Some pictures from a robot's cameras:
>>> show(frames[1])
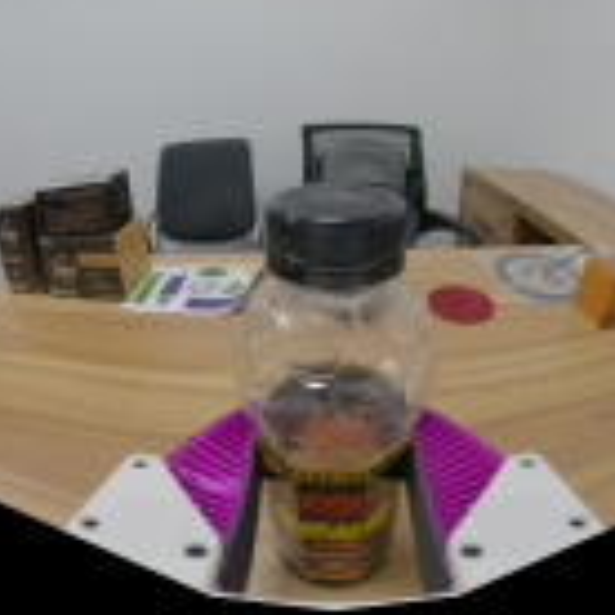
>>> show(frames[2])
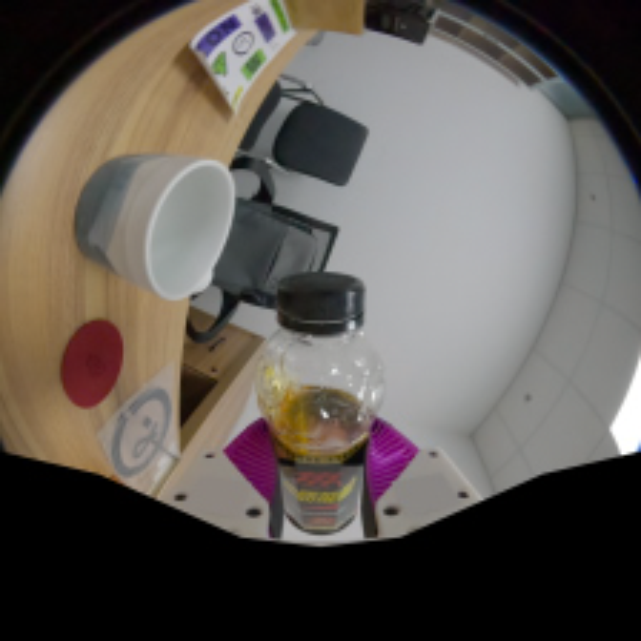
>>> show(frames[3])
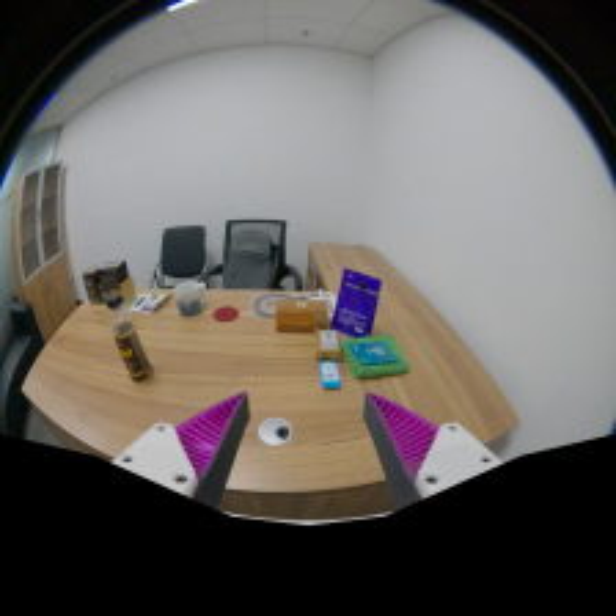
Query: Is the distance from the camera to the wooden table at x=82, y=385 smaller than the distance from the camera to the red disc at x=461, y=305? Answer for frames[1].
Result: Yes.
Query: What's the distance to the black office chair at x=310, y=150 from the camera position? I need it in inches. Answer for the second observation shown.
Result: 36.8 inches.
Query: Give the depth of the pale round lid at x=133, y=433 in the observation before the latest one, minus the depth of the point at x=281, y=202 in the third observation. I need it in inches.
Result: -61.5 inches.
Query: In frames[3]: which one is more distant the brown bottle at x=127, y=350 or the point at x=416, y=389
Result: The point at x=416, y=389.
